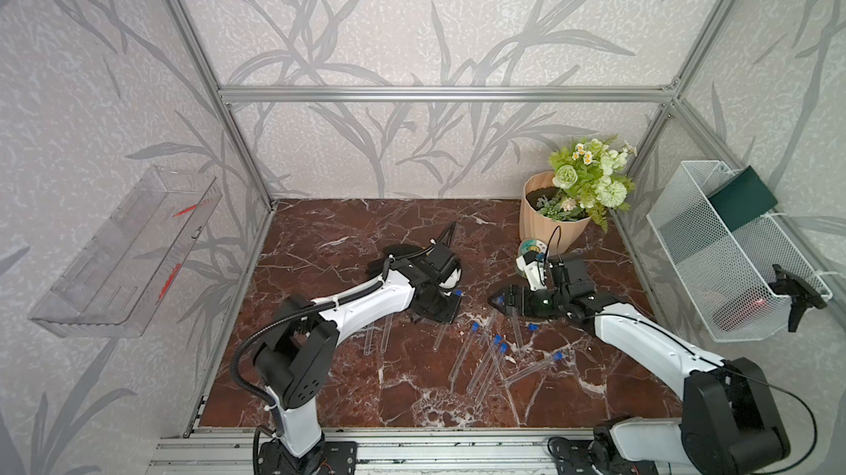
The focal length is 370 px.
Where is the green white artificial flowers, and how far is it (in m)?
(583, 191), 0.882 m
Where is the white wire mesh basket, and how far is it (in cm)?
(685, 218), 104.6 cm
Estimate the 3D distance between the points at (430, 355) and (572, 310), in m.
0.39
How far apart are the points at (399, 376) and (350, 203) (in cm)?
60.0
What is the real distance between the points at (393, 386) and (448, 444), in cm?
17.3
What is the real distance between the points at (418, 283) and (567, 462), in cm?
49.8
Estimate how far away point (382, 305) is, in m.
0.58
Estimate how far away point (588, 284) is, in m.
0.69
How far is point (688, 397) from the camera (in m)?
0.44
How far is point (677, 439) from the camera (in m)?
0.49
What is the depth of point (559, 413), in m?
0.82
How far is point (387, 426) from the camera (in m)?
0.80
